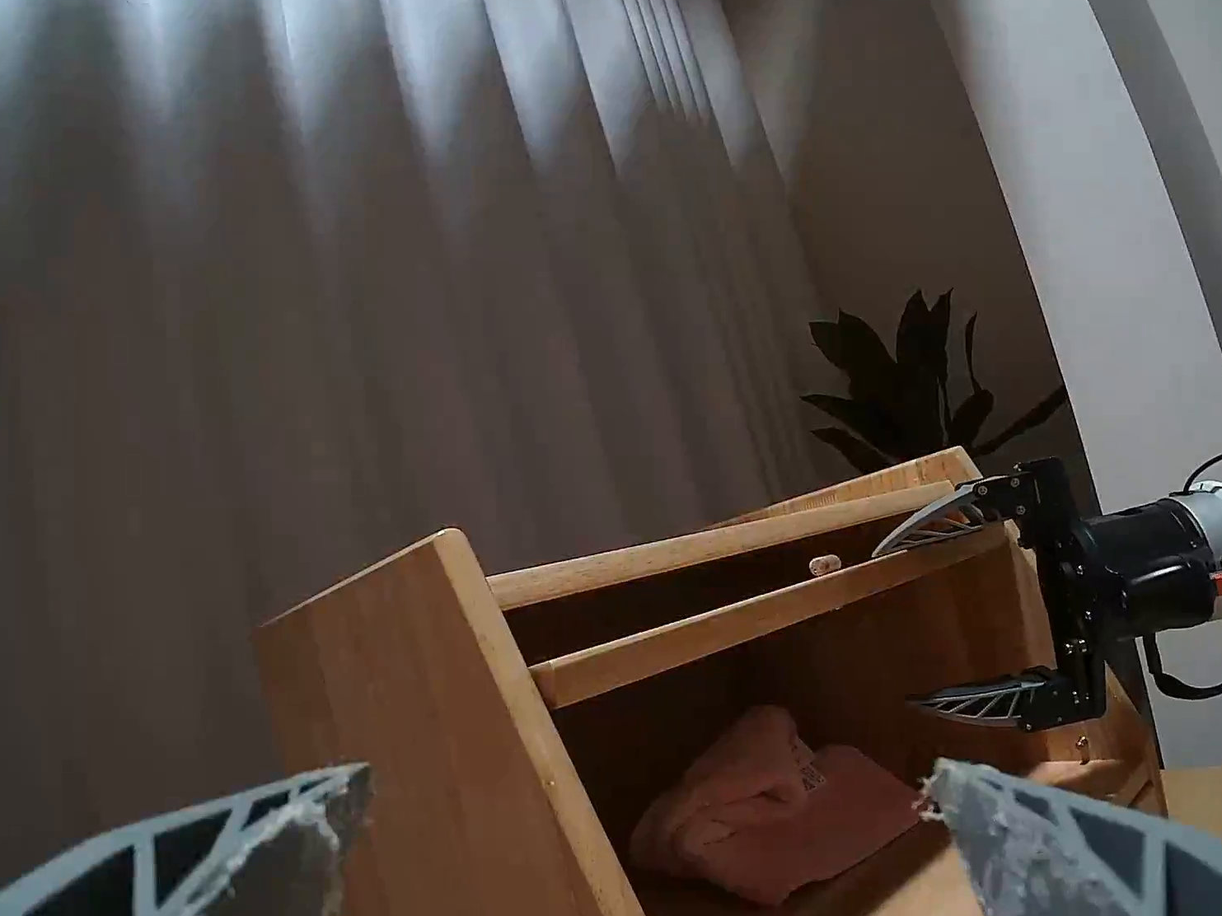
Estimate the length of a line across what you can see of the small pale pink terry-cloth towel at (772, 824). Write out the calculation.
Physical size ≈ 10.0 cm
Opposite edges: (702, 754), (826, 878)
Apparent size = sqrt((826 - 702)^2 + (878 - 754)^2) = 175 px
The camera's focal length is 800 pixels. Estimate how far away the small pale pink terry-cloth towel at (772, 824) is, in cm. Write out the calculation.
Depth = focal length * physical size / apparent size = 800 * 10.0 / 175 = 45.7 cm
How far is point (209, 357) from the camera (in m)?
1.10
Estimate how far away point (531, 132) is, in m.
1.60
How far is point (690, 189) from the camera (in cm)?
184.2
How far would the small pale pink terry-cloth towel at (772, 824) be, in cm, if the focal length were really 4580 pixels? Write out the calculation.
Depth = focal length * physical size / apparent size = 4580 * 10.0 / 175 = 261.7 cm
